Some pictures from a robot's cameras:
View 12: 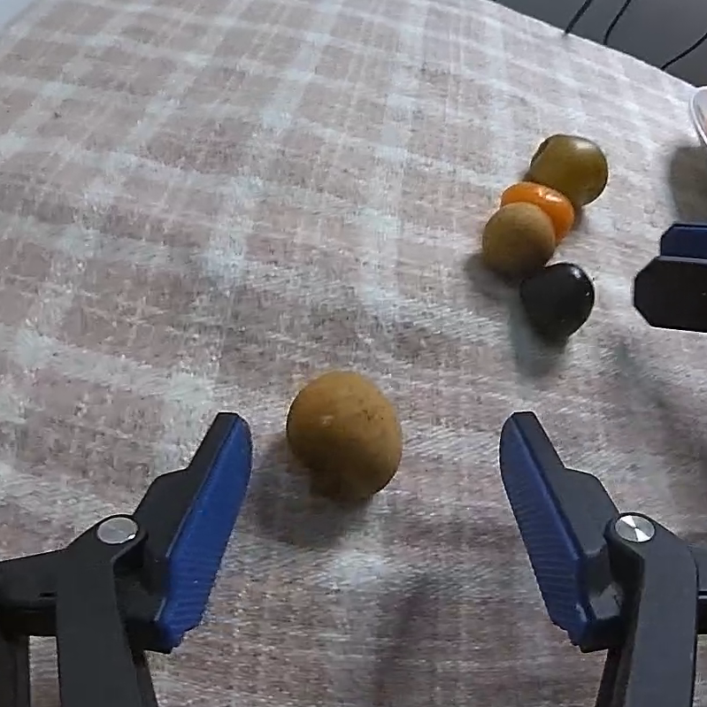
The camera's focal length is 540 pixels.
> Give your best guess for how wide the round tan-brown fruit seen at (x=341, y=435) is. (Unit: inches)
~1.0 inches
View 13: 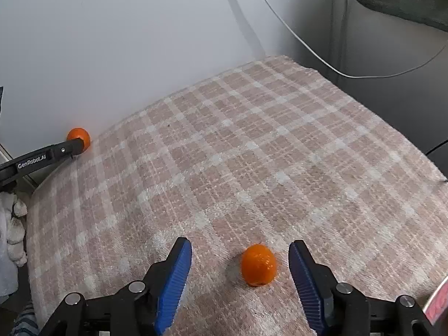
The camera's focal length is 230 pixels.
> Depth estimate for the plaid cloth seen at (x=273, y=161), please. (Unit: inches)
~8.2 inches
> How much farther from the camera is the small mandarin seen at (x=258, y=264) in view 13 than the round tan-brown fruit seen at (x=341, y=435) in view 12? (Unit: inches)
0.8 inches
